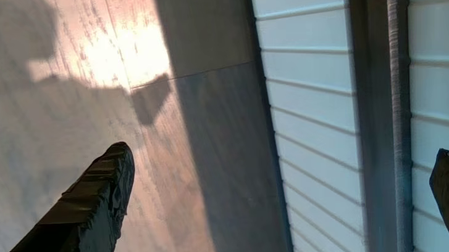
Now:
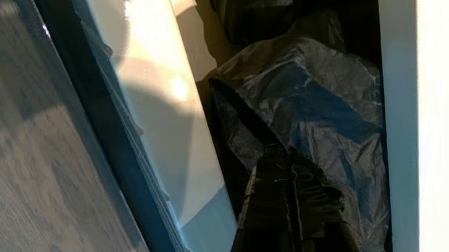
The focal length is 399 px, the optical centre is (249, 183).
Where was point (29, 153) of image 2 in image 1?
hidden
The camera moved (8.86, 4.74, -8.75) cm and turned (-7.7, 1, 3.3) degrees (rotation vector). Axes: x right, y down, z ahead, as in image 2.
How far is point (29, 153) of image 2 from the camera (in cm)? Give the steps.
Same point in image 1: hidden, so can't triangulate
Estimated depth ≈ 48.5 cm
